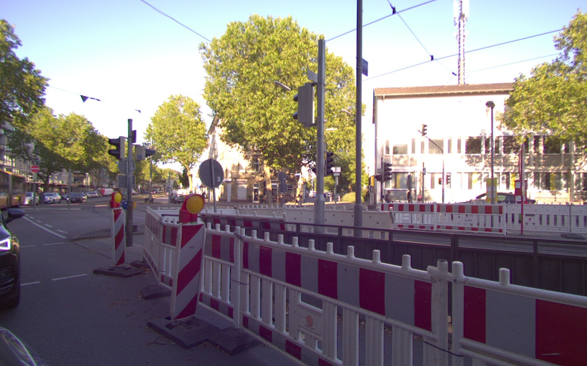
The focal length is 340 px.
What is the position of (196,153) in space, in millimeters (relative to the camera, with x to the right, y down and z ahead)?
(-16867, -5094, 60337)

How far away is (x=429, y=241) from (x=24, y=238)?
12859 mm

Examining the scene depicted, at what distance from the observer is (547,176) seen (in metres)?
34.9

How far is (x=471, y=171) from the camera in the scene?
1415 inches

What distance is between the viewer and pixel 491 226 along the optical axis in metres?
12.3

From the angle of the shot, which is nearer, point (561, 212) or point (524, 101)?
point (561, 212)

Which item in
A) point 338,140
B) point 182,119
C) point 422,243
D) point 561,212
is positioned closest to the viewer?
point 422,243

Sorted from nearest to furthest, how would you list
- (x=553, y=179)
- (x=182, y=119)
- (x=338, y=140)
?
(x=553, y=179) → (x=338, y=140) → (x=182, y=119)

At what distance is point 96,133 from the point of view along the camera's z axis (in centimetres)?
7327

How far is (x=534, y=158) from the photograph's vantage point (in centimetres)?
3477

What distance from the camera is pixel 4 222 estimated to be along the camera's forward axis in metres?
4.94

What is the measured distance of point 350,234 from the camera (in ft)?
20.6

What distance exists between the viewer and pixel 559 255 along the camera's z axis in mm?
8331

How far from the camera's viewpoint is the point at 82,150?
66.9 meters

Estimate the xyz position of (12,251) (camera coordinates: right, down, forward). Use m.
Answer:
(-3.41, 0.81, 4.24)

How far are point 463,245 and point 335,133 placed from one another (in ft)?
110

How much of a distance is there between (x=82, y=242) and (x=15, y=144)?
67.5m

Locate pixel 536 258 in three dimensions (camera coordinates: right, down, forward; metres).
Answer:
(5.69, 1.71, 7.87)

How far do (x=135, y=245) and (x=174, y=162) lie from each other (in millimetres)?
58616

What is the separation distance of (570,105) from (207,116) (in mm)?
32549

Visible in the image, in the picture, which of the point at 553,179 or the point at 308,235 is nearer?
the point at 308,235

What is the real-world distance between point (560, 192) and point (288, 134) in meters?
28.3

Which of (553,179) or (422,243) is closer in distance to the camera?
(422,243)
